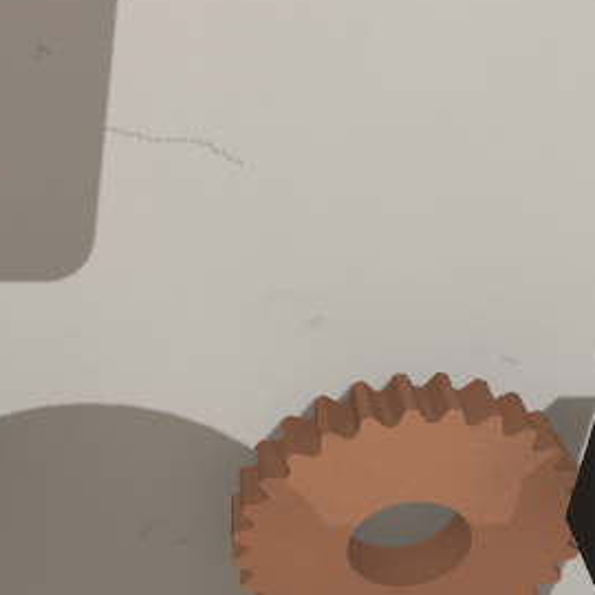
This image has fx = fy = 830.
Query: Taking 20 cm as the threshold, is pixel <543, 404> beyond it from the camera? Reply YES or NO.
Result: NO.
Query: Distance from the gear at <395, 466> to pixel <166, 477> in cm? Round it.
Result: About 3 cm, straight-line.
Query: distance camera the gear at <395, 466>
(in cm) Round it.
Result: Approximately 10 cm.
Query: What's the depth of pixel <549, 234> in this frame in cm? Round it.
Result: I'd estimate 10 cm.
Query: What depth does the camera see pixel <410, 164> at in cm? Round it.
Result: Looks like 9 cm.
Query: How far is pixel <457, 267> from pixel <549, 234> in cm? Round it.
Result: About 1 cm, straight-line.
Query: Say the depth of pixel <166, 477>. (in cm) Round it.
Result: The depth is 11 cm.
